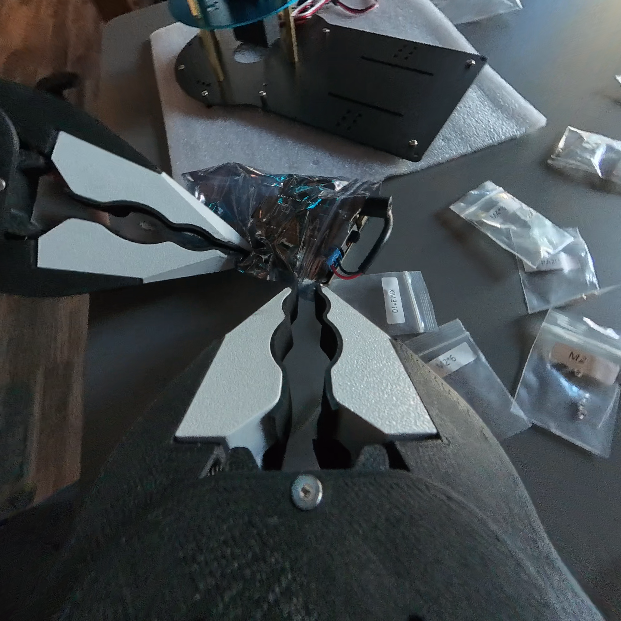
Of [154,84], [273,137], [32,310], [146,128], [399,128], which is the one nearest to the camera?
[399,128]

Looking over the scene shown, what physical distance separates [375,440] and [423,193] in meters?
0.18

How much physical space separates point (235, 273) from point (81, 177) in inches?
3.48

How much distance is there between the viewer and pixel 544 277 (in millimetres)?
154

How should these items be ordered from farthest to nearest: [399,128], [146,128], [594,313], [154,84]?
[154,84] > [146,128] > [399,128] > [594,313]

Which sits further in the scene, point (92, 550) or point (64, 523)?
point (64, 523)

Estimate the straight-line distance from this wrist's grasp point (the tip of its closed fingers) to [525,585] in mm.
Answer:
131

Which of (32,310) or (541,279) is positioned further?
(32,310)

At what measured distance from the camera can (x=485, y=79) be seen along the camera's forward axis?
213 millimetres

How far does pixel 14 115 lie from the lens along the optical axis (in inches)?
4.31

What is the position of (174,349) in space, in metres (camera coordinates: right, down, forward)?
(-0.086, 0.025, 0.165)

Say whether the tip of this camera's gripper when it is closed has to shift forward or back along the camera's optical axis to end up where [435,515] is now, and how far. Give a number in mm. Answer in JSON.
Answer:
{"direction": "back", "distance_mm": 106}

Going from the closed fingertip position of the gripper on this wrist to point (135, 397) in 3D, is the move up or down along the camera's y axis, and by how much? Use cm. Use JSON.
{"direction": "down", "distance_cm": 6.5}

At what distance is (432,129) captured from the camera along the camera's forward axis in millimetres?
193

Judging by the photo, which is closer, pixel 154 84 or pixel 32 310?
pixel 154 84

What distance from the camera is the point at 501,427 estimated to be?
130 mm

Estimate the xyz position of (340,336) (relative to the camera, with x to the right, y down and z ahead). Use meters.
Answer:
(0.011, 0.010, 0.096)

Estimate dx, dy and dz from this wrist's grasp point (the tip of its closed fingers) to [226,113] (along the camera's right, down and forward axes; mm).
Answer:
(-75, -167, 84)

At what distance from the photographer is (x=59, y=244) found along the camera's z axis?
0.398 ft

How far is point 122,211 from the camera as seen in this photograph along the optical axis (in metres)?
0.14

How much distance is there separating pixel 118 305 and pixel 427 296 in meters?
0.21

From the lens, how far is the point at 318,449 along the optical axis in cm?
13.5

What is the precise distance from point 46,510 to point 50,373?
155.6 cm

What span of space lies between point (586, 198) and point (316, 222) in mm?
181

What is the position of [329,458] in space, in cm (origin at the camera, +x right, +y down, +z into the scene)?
(1.0, 7.6, 13.3)

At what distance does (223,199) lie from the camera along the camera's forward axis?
0.17 m

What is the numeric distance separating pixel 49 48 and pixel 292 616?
14.254 feet
